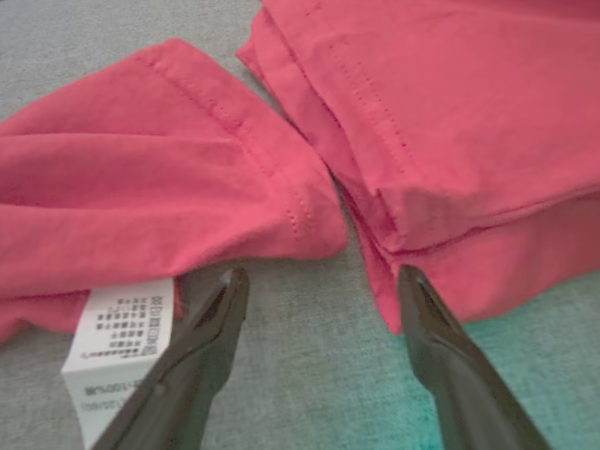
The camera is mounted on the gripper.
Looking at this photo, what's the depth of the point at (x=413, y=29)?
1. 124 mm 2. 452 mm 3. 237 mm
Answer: 1
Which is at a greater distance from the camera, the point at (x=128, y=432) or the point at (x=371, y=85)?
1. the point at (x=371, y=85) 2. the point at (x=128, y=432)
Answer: 1
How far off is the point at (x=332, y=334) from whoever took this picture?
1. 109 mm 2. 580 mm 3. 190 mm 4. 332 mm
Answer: 1
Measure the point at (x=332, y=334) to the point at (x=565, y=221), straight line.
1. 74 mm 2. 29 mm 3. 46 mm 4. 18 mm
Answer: 1
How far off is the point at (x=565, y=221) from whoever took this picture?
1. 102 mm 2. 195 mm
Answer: 1
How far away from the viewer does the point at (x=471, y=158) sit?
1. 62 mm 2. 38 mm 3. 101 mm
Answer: 3
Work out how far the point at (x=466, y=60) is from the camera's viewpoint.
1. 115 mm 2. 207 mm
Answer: 1
